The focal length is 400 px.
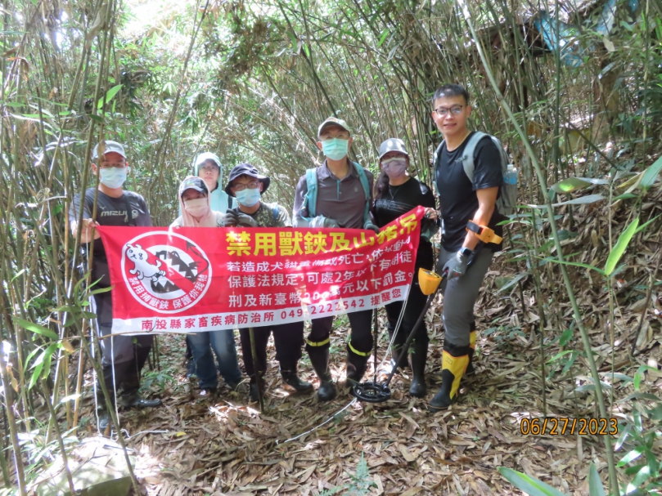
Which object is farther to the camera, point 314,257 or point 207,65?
point 207,65

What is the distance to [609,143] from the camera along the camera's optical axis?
11.7 ft

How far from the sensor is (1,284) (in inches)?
62.9

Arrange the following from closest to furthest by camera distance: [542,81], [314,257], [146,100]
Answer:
1. [314,257]
2. [542,81]
3. [146,100]

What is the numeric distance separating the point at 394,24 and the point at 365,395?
106 inches

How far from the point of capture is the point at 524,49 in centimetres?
285

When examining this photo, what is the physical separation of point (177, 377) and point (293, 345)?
1291mm

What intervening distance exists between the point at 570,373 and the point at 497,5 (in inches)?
110

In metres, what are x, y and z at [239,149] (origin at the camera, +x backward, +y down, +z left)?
(-10.24, -2.52, 2.35)

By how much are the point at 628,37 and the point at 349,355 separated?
266cm

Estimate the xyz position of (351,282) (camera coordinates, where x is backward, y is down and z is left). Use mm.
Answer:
(-2711, 233, -139)

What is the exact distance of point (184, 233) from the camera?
246cm

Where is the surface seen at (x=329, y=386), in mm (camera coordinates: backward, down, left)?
(-2775, 961, 11)

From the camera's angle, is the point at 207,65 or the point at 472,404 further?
the point at 207,65

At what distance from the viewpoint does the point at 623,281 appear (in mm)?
2852

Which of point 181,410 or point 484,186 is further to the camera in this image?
point 181,410

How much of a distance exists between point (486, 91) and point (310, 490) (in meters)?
3.02

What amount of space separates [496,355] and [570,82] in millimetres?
2178

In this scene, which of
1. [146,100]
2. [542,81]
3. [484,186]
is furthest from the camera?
[146,100]

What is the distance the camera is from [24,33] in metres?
1.60

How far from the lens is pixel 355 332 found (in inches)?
107

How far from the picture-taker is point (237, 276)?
2529 millimetres

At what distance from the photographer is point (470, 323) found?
2660mm
